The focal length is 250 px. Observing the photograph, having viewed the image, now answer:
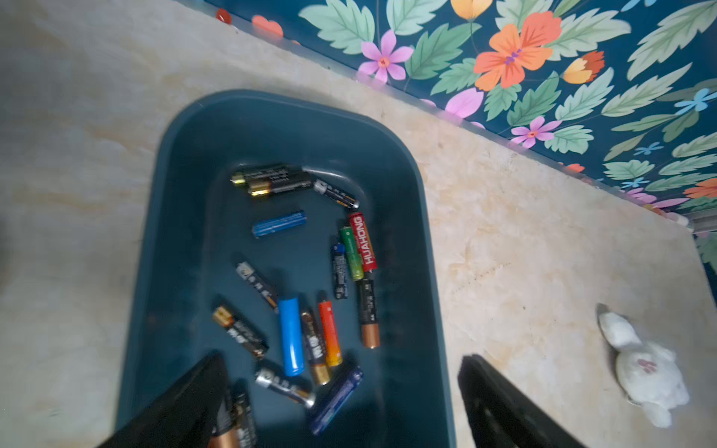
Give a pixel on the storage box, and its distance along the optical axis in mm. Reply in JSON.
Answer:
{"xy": [175, 202], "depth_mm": 147}

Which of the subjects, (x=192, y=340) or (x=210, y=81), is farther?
(x=210, y=81)

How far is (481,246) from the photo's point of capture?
0.929 ft

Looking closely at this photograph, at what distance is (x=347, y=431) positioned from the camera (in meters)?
0.18

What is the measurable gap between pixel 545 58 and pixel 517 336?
0.29 metres

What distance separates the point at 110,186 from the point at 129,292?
0.231ft

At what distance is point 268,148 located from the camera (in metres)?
0.20

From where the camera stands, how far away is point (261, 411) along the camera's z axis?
0.551 feet

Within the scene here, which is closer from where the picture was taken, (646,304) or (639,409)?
(639,409)

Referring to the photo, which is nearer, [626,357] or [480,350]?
[480,350]

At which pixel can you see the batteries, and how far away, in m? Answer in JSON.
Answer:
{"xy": [291, 335], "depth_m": 0.178}

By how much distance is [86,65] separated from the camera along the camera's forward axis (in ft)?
0.61

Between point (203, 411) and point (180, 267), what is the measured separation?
9.6 cm

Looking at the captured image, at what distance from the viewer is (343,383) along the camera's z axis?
0.619 ft

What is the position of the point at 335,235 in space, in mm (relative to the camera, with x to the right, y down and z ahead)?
(-14, 10, 222)

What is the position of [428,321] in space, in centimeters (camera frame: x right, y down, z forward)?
(5.2, 6.2, 16.9)

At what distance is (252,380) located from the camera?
17.1 centimetres

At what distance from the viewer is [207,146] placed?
0.17 meters

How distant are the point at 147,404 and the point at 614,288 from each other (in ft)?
1.74
